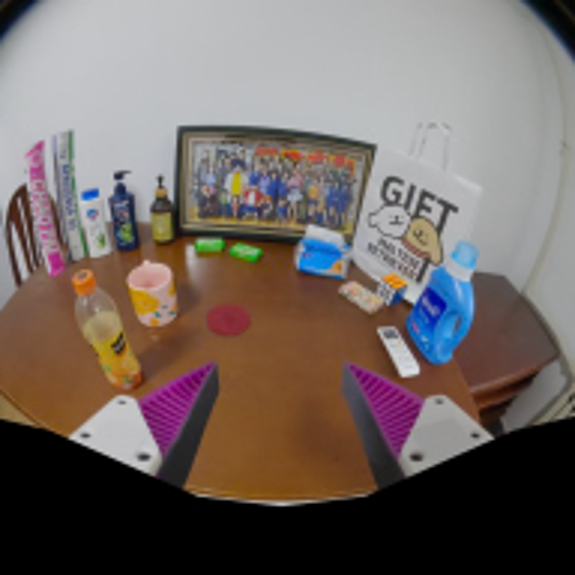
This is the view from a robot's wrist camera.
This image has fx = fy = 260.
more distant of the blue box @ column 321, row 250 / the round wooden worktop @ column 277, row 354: The blue box.
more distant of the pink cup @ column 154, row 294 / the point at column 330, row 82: The point at column 330, row 82.
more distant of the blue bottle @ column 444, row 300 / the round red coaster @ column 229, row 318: The round red coaster.
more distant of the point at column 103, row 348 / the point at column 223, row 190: The point at column 223, row 190.
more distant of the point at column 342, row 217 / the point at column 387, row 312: The point at column 342, row 217.
